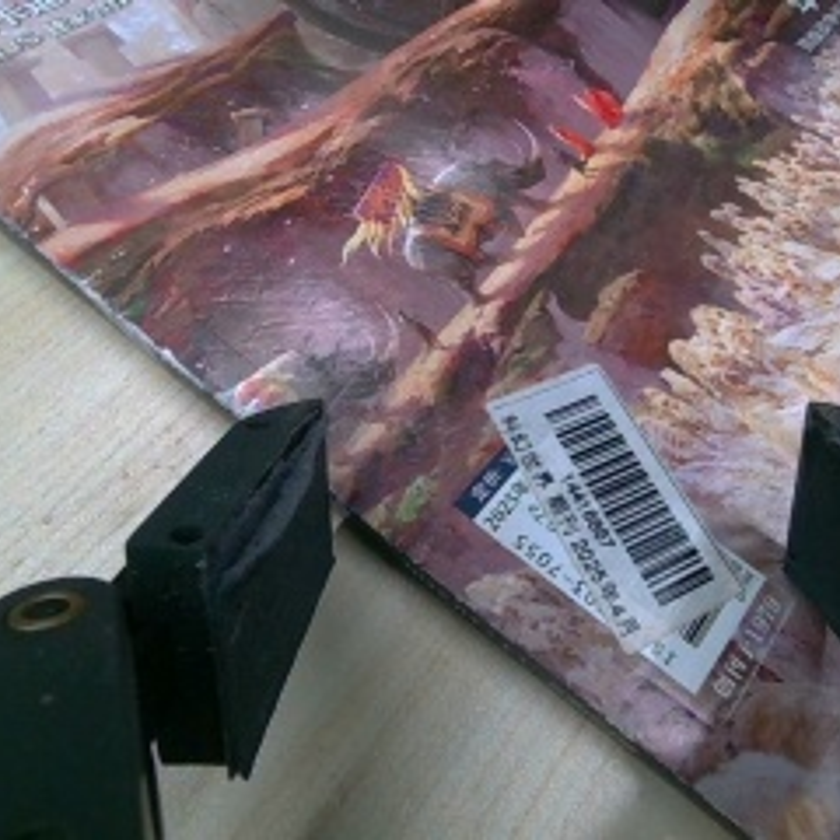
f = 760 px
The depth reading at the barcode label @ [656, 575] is 10.9 cm.
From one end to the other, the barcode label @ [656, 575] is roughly 4.1 cm.
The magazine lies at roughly 13.3 cm from the camera.
